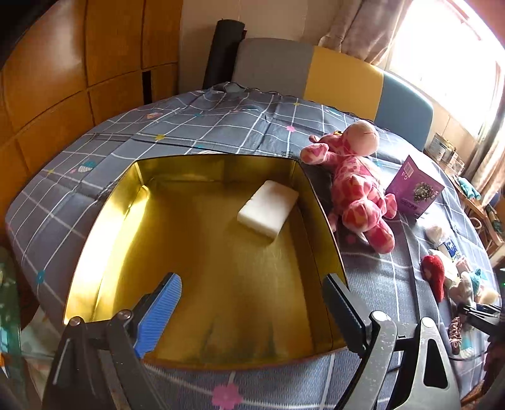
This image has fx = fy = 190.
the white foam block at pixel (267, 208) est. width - 5.6 centimetres
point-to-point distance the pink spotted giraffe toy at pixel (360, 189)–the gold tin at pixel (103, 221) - 33.4 centimetres
